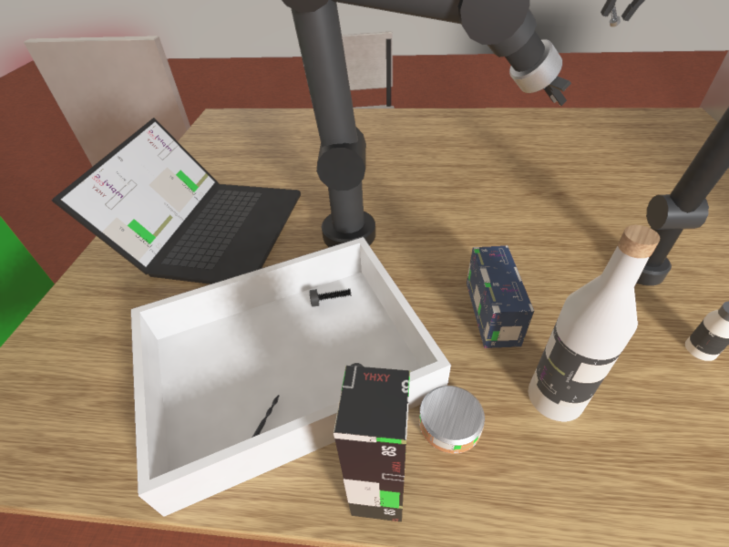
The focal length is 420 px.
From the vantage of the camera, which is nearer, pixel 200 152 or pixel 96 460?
pixel 96 460

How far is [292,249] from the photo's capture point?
870 millimetres

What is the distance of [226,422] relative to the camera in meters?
0.60

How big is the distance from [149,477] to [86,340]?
0.35m

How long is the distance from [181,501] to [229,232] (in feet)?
1.76

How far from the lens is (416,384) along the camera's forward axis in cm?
56.6

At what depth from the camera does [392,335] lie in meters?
0.70

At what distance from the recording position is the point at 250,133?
1255 mm

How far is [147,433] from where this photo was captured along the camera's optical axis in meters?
0.52

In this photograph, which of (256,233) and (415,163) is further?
(415,163)

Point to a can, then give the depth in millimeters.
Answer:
[451,419], 556 millimeters

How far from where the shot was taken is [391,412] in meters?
0.36

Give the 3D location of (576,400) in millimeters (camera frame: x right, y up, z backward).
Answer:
(273, -164, -544)

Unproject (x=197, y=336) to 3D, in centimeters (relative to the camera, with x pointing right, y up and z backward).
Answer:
(-28.3, -10.7, -71.5)

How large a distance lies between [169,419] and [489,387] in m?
0.47

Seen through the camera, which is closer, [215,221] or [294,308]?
[294,308]

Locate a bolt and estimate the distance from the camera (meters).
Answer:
(326, 295), 0.743 meters

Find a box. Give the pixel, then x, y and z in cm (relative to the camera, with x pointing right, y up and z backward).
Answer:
(498, 297), at (20.1, -3.6, -63.3)

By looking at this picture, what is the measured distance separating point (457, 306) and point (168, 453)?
49.7 cm

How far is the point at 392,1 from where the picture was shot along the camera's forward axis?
55.3 cm
